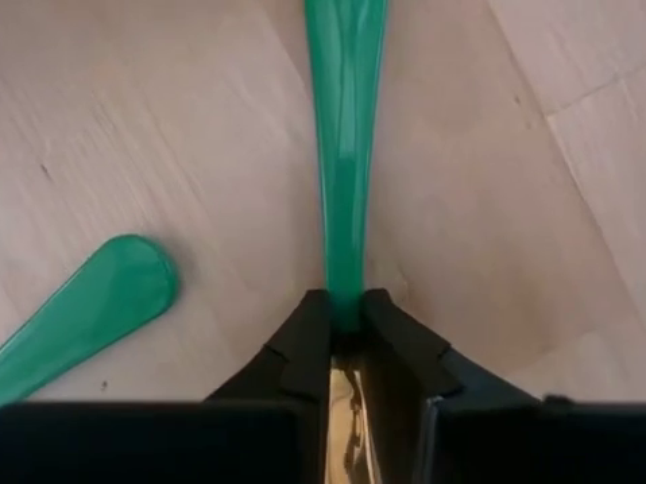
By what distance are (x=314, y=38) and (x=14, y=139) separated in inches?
2.94

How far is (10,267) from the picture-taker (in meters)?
0.103

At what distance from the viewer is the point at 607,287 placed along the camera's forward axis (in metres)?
0.103

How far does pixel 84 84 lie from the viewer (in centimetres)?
9.9

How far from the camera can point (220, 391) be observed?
59mm

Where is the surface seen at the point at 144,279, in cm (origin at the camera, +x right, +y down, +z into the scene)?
(-4.1, 0.9, 10.0)

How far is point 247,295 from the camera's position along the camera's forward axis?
104mm

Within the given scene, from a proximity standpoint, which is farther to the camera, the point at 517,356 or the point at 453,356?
the point at 517,356

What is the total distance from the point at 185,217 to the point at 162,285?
1.7 centimetres

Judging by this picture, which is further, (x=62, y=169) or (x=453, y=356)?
(x=62, y=169)

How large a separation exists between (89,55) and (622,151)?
12.4cm

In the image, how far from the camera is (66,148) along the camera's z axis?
0.101 metres

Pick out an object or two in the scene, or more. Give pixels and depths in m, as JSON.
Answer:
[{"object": "teal handle", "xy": [341, 289], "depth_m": 0.099}]

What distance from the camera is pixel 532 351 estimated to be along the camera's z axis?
10.4 centimetres

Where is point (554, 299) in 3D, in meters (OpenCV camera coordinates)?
(0.054, 0.013, 0.103)

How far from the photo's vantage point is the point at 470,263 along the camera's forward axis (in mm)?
103

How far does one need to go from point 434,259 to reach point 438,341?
29 mm

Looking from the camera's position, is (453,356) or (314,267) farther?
(314,267)
